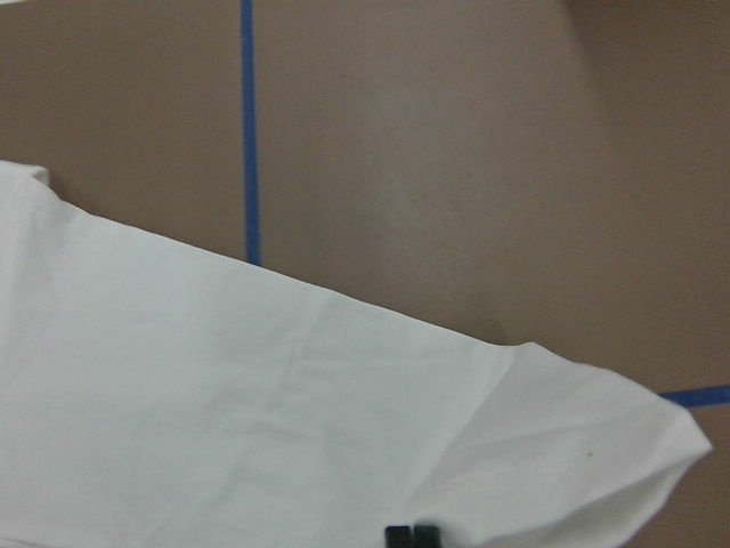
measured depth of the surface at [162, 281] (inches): 14.2
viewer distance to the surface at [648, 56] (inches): 15.3
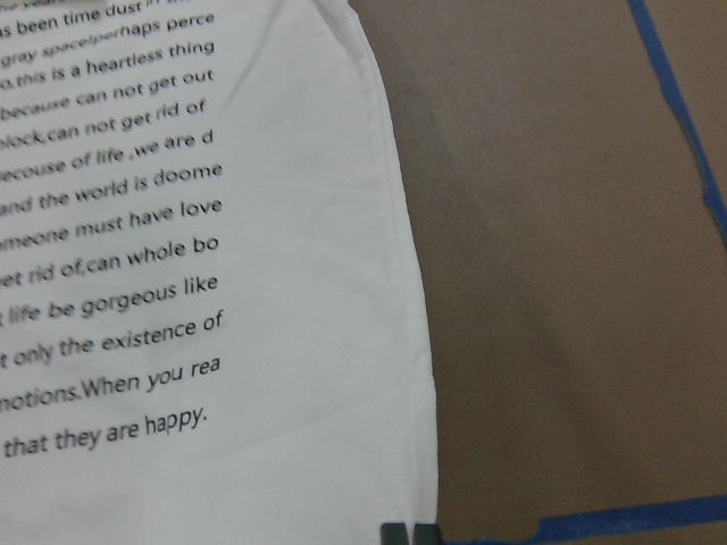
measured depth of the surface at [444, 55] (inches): 12.3
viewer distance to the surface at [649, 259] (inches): 10.2
